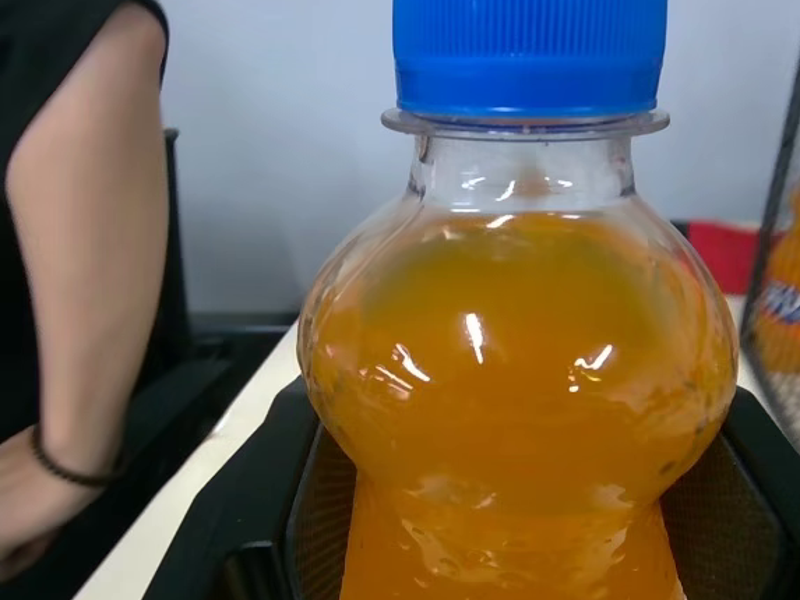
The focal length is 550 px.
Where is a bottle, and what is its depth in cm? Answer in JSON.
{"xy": [457, 405], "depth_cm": 6.2}
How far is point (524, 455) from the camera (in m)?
0.063
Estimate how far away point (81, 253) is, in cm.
34.6
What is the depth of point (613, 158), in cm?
6.6
